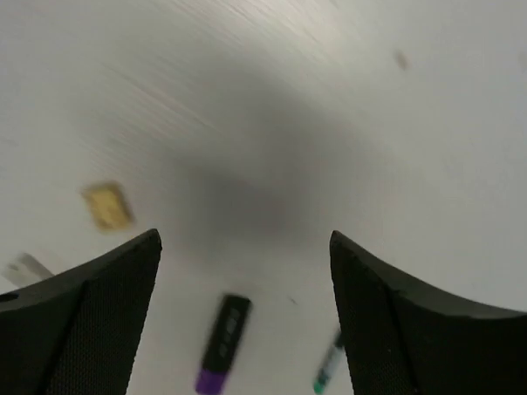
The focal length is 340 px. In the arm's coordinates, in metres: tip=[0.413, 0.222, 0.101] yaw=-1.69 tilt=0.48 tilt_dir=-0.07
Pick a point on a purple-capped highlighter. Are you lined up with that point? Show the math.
Purple-capped highlighter: at (226, 335)
Going straight down, the gripper lands at: (253, 172)
Gap right in the picture ≈ -0.022 m
Gap up in the picture ≈ -0.138 m
Picture right, in the arm's axes = (cos(yaw), sin(yaw)) = (cos(-1.69), sin(-1.69)) = (-0.119, -0.993)
Picture up, in the arm's axes = (-sin(yaw), cos(yaw)) = (0.993, -0.119)
Move = gap right × picture right + gap up × picture up = -0.022 × (-0.119, -0.993) + (-0.138) × (0.993, -0.119) = (-0.134, 0.038) m
Goal = tip + move = (0.413, 0.222) + (-0.134, 0.038) = (0.279, 0.260) m
Length of the move = √((-0.134)² + 0.038²) = 0.139 m
Lined up (within 0.02 m)? 0.139 ≥ 0.02, so no
